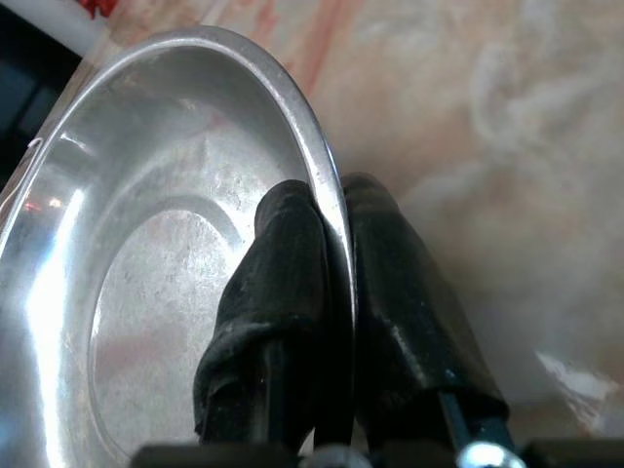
Query: how far away is the spot at pixel column 200, row 369 from the camera in this shot
a: 11.1 centimetres
b: 19.4 centimetres
c: 6.3 centimetres
Result: c
Query: how far away is the spot at pixel column 433, row 70 from the camera in this shot
a: 8.1 centimetres
b: 15.8 centimetres
c: 30.7 centimetres
d: 59.6 centimetres
Result: b
Query: how far away is the spot at pixel column 521, row 77 from the camera in this shot
a: 25.4 centimetres
b: 13.1 centimetres
Result: b
